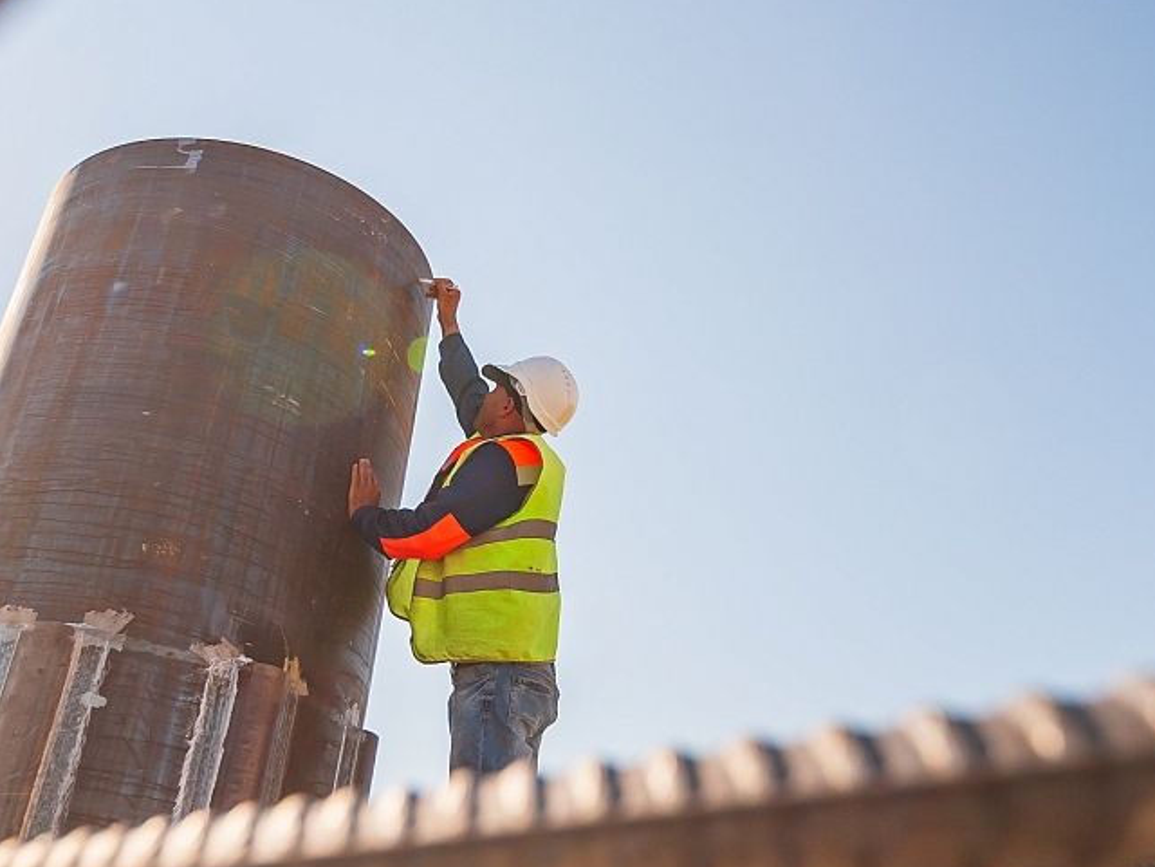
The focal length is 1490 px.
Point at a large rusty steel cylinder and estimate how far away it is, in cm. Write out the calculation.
Position in the image: (157, 512)
Opposite edges: (2, 837), (307, 167)
Size in pixels = √((307 − 2)² + (837 − 167)²) = 736 px
True size ≈ 185.7 cm
Distance from the camera = focal length × true size ÷ size in pixels = 1490 × 185.7 ÷ 736 = 375.9 cm
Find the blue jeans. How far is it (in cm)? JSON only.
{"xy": [497, 743], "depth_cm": 447.9}
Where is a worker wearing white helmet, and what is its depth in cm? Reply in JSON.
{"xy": [486, 551], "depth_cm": 453.1}
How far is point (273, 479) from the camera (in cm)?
382.5
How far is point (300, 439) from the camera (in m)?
3.912
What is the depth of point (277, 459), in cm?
384.5
